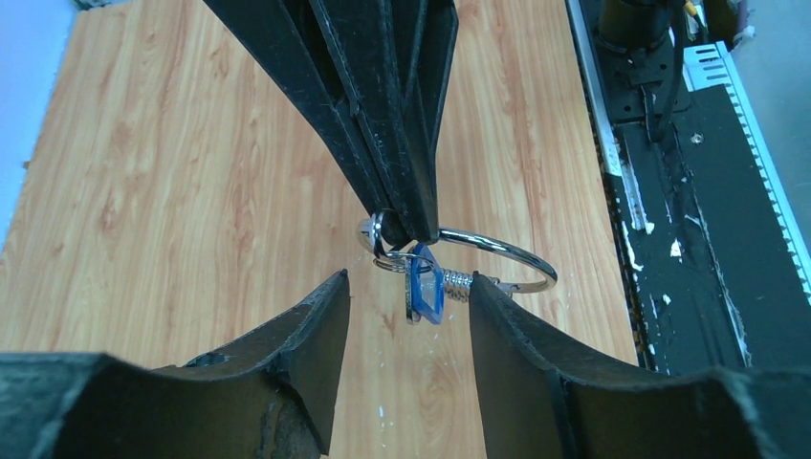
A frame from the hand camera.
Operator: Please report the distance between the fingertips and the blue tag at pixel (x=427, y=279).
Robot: Distance is 0.017 m.
